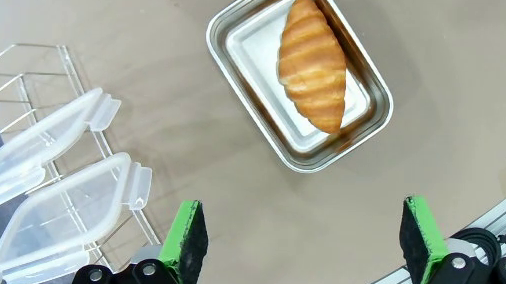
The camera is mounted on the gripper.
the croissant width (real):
2.8 in.
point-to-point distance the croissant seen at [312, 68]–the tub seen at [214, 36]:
4.2 in.
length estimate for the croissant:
4.7 in.
